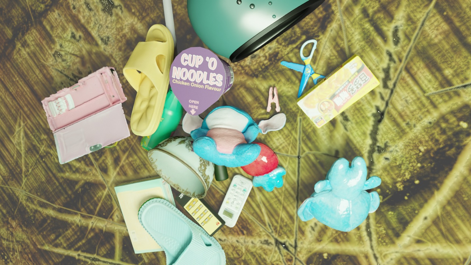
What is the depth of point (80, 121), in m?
0.800
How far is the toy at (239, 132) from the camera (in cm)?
70.6
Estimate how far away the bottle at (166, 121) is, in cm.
80.4
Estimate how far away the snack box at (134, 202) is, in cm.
88.9
